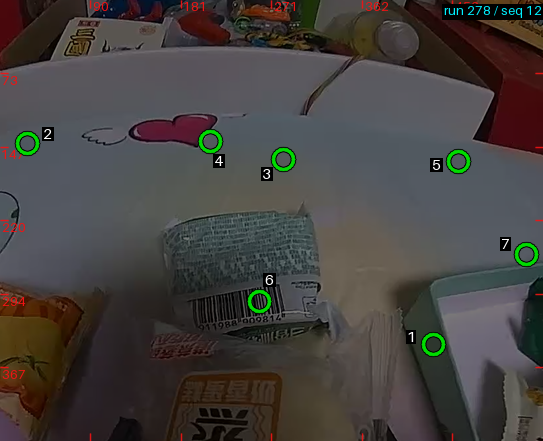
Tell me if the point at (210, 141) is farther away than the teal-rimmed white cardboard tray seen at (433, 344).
Yes
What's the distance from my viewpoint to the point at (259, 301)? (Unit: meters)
It's roughly 0.144 m from the lens.
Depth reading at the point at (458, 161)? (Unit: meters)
0.286 m from the camera.
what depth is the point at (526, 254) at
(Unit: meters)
About 0.227 m.
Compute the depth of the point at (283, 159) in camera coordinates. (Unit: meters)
It's roughly 0.245 m from the lens.
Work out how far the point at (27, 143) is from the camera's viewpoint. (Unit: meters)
Approximately 0.236 m.
